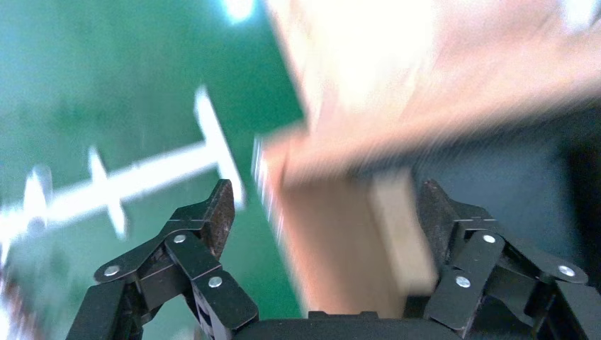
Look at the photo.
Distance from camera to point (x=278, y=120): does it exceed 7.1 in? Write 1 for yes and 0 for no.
1
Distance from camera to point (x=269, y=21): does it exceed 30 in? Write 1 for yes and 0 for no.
0
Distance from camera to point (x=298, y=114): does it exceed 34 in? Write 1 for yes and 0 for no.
0
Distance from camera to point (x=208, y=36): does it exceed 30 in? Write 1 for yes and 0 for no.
0
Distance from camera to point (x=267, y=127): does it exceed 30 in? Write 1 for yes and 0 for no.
0
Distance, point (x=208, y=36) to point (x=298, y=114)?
0.149 m
